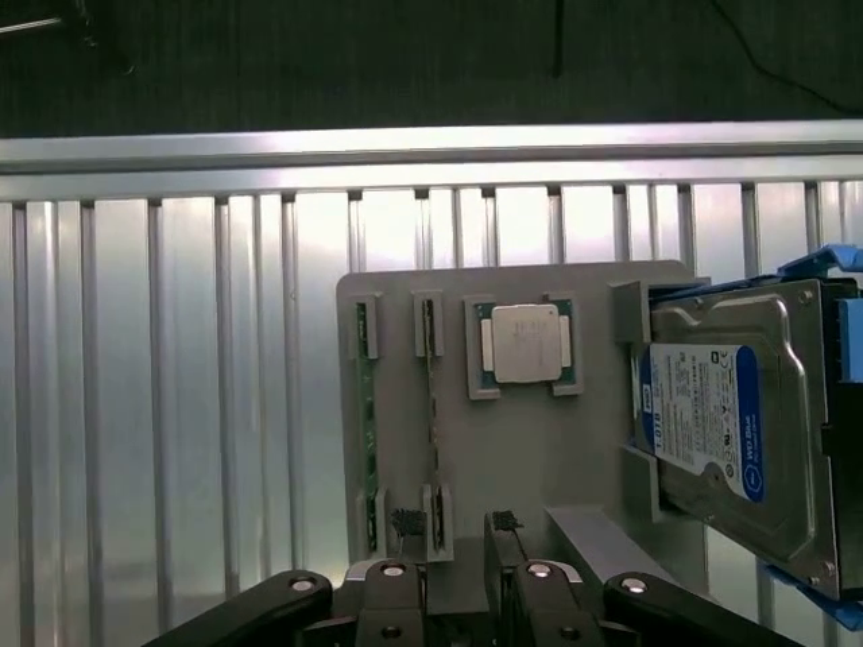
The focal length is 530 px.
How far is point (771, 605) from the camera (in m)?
0.319
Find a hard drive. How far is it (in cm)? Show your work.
Location: (747, 411)
Endpoints: (749, 287), (749, 547)
Size in pixels = 547 - 287 = 260 px
True size ≈ 10.0 cm
Distance = focal length * true size / size in pixels = 530 * 10.0 / 260 = 20.4 cm
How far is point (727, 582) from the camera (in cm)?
31.7
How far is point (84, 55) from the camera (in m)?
1.156
